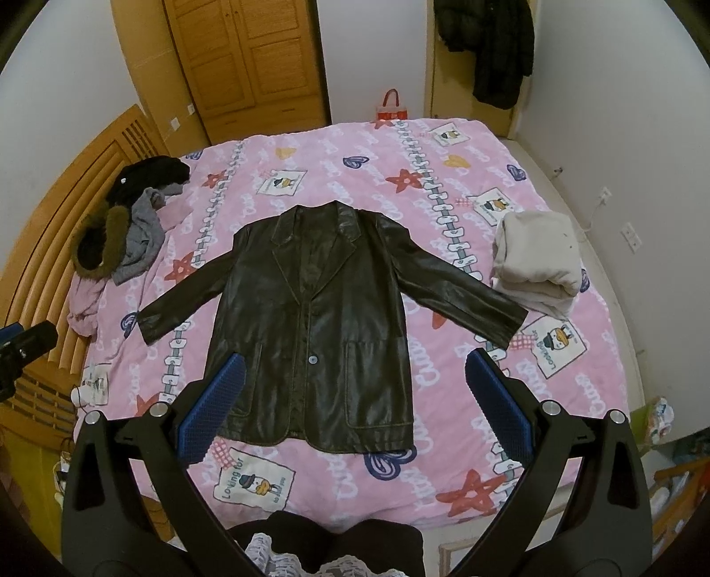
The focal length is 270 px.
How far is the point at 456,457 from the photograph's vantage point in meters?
0.515

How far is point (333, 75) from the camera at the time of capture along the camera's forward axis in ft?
5.531

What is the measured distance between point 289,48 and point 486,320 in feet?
6.452

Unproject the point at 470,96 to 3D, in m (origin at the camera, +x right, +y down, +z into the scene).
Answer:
(0.966, -1.547, 1.785)

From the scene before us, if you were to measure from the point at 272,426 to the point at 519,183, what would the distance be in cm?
127.7

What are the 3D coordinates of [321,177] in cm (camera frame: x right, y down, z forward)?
(-14.6, -43.4, 110.7)

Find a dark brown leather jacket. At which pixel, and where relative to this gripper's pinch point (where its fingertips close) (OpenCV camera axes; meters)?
[311,329], offset (-0.121, 0.096, 0.593)

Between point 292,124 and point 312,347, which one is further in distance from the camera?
point 292,124

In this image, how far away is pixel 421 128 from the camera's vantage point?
1.281 metres

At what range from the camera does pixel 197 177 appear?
3.979ft

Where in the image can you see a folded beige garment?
[537,262]

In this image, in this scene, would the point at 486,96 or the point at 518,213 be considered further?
the point at 486,96

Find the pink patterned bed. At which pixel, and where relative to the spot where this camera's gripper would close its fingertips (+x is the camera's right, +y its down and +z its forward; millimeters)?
[466,400], offset (273, 261, 462)

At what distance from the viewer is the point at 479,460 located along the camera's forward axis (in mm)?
501

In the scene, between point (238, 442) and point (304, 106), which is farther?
point (304, 106)

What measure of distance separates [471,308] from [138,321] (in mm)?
1089

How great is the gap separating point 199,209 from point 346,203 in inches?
26.35

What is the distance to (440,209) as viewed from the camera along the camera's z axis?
940 mm

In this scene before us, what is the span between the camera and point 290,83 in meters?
1.561

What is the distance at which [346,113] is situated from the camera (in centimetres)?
198.4
